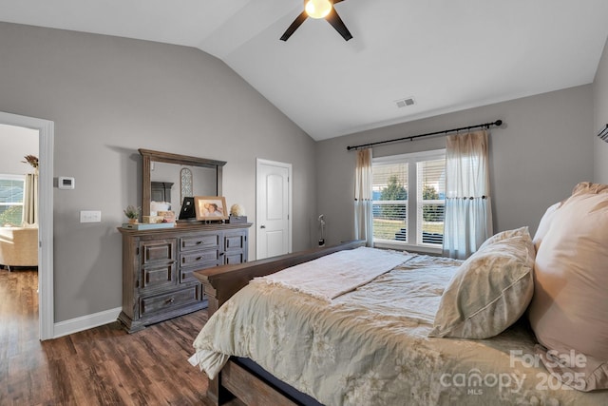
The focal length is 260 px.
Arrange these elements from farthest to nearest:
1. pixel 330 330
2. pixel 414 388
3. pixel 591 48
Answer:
pixel 591 48, pixel 330 330, pixel 414 388

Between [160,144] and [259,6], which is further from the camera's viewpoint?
[160,144]

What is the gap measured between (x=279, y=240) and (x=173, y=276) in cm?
204

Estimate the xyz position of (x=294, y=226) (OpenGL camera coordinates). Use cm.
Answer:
(-19, -44, -493)

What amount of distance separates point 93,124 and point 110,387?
247cm

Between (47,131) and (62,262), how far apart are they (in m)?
1.27

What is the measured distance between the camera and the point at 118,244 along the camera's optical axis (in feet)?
9.62

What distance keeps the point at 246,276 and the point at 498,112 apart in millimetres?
3621

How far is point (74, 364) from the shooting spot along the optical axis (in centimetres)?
211

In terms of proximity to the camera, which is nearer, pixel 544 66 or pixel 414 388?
pixel 414 388

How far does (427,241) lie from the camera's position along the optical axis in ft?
12.9

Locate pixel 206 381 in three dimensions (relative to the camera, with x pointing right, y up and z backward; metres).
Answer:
(-0.71, -1.31, -1.93)

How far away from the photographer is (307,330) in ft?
4.16

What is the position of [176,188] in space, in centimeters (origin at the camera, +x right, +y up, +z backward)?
(-160, 18, -329)

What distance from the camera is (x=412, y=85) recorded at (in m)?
3.36

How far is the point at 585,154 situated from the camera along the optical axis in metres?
2.84

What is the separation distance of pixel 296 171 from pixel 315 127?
0.88m

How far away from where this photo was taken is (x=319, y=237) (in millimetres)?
5234

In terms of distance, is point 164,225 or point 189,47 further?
point 189,47

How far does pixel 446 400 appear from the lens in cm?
90

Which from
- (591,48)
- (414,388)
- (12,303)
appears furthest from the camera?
(12,303)

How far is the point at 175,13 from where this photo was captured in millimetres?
2709

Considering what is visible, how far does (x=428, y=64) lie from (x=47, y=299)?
462 centimetres
